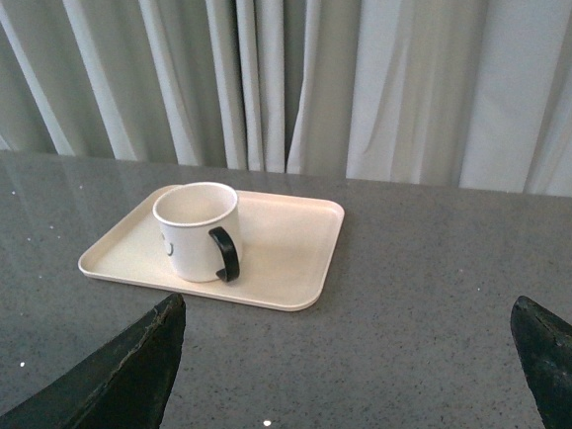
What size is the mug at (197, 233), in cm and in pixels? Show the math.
True size ≈ 12.2 cm
Edges: (193, 182), (202, 281)
Size in pixels = √((202 - 193)² + (281 - 182)²) = 99 px
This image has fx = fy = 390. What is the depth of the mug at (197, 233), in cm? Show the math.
Distance from the camera = focal length · true size / size in pixels = 390 · 12.2 / 99 = 48.1 cm
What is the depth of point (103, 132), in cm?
78.4
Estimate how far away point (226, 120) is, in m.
0.675
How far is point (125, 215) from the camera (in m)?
0.600
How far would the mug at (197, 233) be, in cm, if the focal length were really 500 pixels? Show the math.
Distance from the camera = focal length · true size / size in pixels = 500 · 12.2 / 99 = 61.6 cm
